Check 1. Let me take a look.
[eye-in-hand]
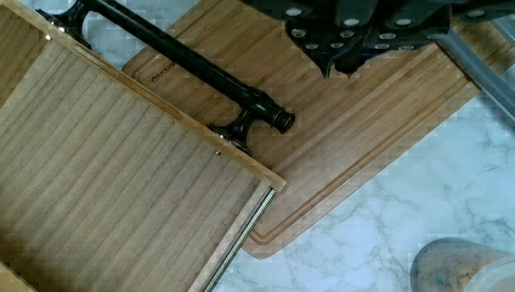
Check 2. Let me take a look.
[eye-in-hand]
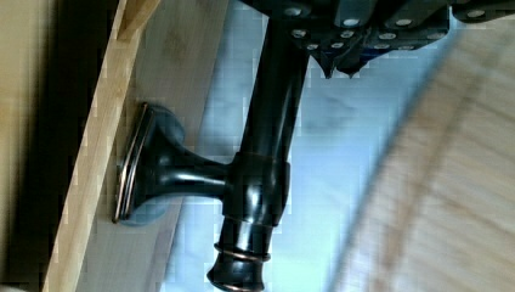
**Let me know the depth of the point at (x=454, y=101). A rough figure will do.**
The point at (x=454, y=101) is at a depth of 227 millimeters.

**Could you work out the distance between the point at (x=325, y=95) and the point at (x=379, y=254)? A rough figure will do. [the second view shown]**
distance from the point at (x=325, y=95) to the point at (x=379, y=254) is roughly 103 millimeters

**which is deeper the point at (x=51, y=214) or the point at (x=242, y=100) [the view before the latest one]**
Between the point at (x=242, y=100) and the point at (x=51, y=214), the one that lies farther from the camera is the point at (x=51, y=214).

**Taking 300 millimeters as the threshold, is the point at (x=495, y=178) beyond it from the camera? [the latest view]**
No.

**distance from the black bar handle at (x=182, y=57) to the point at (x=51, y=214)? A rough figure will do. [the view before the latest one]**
The segment joining the black bar handle at (x=182, y=57) and the point at (x=51, y=214) has a length of 248 millimeters.

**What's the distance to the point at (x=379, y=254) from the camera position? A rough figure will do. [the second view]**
The photo places the point at (x=379, y=254) at a depth of 223 millimeters.

